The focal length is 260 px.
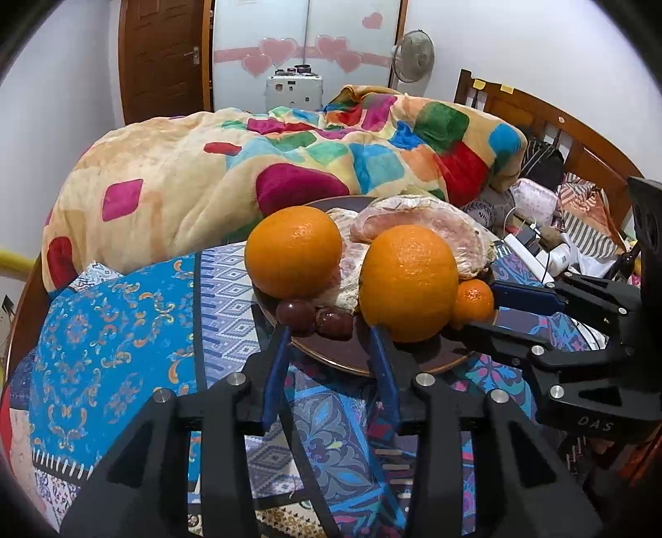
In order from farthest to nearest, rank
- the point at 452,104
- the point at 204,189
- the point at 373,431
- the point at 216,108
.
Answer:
1. the point at 216,108
2. the point at 452,104
3. the point at 204,189
4. the point at 373,431

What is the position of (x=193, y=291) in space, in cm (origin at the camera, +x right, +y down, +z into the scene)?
(-11.1, 2.0, 18.3)

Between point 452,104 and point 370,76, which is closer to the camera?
point 452,104

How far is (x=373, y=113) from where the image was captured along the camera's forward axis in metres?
0.737

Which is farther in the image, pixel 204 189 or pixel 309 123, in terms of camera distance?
pixel 309 123

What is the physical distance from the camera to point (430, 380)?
75 mm

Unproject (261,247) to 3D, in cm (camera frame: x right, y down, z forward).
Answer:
(-4.0, -1.1, 14.0)

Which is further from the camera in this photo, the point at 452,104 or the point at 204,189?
the point at 452,104

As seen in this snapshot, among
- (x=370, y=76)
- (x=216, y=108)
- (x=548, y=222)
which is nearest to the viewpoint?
(x=548, y=222)

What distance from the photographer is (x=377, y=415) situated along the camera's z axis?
0.408 ft

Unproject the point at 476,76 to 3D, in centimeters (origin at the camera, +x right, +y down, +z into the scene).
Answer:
(88.8, -117.0, 104.3)

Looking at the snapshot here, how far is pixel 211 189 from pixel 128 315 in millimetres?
271

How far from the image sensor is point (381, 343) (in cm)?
10.2

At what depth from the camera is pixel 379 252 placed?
13.0cm

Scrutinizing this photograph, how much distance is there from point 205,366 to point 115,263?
0.345m

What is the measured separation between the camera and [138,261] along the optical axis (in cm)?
31.8

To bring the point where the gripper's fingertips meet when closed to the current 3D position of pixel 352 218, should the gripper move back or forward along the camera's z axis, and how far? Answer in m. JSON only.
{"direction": "forward", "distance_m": 0.089}

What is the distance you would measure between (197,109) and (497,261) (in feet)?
8.483

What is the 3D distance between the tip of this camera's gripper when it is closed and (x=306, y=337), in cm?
1.9

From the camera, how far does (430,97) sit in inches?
58.00

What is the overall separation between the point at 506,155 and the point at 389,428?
634mm

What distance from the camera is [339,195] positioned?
401 millimetres

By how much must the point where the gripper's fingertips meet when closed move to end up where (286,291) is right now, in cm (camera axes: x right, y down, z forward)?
(-2.6, -2.0, 1.5)

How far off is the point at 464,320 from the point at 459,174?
1.629 feet

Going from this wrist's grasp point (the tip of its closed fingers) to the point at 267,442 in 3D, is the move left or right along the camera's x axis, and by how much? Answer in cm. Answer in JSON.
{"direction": "left", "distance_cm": 3.4}

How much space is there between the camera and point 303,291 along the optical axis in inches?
5.83
